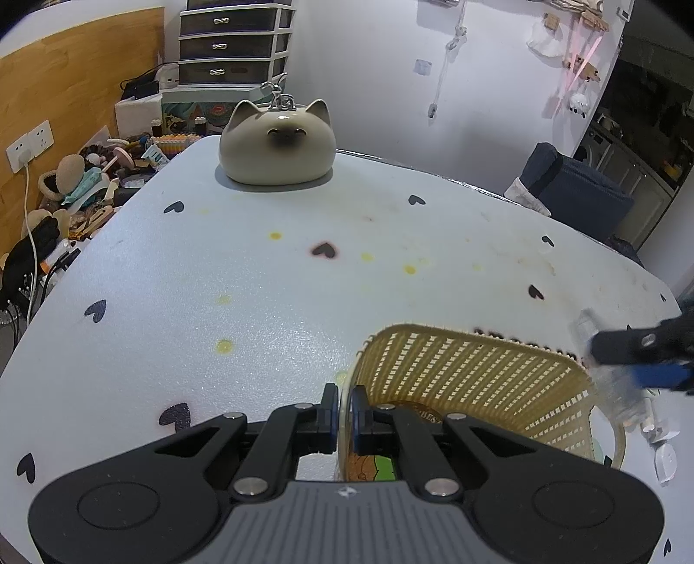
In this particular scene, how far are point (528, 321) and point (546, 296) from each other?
7.6cm

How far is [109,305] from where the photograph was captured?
280 mm

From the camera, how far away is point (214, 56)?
716mm

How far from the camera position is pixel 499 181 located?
113.1 cm

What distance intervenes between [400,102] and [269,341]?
1098 mm

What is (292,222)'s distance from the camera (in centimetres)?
39.9

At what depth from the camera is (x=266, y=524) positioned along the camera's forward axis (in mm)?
47

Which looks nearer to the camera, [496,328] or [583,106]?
[496,328]

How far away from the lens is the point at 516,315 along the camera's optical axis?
0.369 metres

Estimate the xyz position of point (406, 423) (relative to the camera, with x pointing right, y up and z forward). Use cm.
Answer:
(1.8, -3.2, 9.3)

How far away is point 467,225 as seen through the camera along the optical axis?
0.468 meters

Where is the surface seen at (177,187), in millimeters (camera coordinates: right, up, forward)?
(-256, 196, 417)

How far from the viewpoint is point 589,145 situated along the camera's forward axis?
198.3cm

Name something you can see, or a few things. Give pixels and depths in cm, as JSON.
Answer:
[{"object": "case", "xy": [607, 373], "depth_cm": 32.1}, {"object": "white round table", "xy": [304, 313], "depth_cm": 31.8}]

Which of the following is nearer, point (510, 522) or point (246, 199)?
point (510, 522)

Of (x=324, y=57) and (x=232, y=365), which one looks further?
(x=324, y=57)

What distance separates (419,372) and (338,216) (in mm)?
271

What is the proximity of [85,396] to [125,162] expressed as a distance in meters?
0.872
